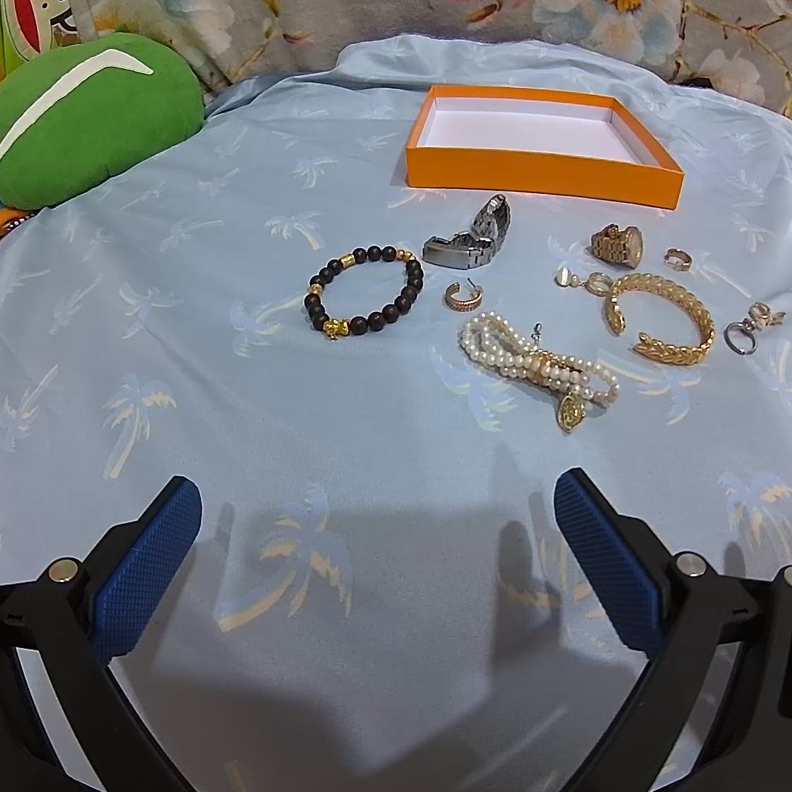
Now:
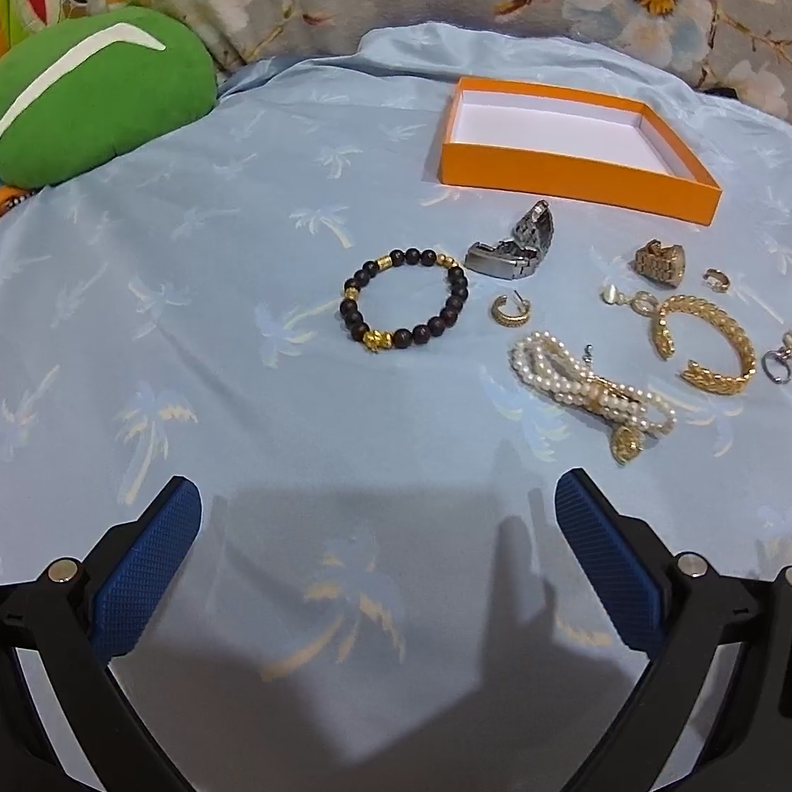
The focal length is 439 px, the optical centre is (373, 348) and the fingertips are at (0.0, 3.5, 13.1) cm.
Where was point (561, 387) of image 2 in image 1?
[505, 362]
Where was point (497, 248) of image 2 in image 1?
[452, 241]
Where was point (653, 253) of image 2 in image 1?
[608, 236]
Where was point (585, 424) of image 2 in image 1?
[531, 396]
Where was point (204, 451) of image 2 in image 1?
[181, 432]
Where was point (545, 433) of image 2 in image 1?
[490, 405]
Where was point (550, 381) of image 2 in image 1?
[495, 356]
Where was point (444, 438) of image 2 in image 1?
[394, 412]
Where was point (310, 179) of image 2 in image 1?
[287, 189]
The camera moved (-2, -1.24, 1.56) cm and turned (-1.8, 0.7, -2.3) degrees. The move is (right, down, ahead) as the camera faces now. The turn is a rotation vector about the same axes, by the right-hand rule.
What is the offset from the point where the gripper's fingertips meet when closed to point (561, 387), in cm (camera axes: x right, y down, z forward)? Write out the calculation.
Same point in image 1: (505, 362)
Lens distortion: too large to triangulate
Depth ≈ 15.4 cm
Right of the camera ≈ 7.1 cm
Down from the camera ≈ 1.5 cm
From the fingertips = (right, down, depth) - fingertips = (7.1, 1.5, 15.4) - (0.0, 3.5, 13.1) = (7.1, -2.0, 2.3) cm
Is that point where the fingertips would close? no
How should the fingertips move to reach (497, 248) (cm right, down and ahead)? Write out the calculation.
Same point in image 1: (452, 241)
Lens distortion: small
Corrected for the turn = (452, 241) rotated by (1.8, -0.7, 2.3) degrees = (452, 230)
Disparity in x = 452 - 497 = -45 px
Pixels from centre = 452 - 373 = 79 px
Depth = (focal length × move right - pixels from centre × move ahead) / disparity = (439 × (-2) - 79 × 1.56) / (-45) = (-878 - 123.24) / (-45) = -1001.24 / (-45) = 22.2 cm
Right of the camera ≈ 6.5 cm
Down from the camera ≈ -5.3 cm
From the fingertips = (right, down, depth) - fingertips = (6.5, -5.3, 22.2) - (0.0, 3.5, 13.1) = (6.5, -8.8, 9.1) cm
Is that point where the fingertips would close? no
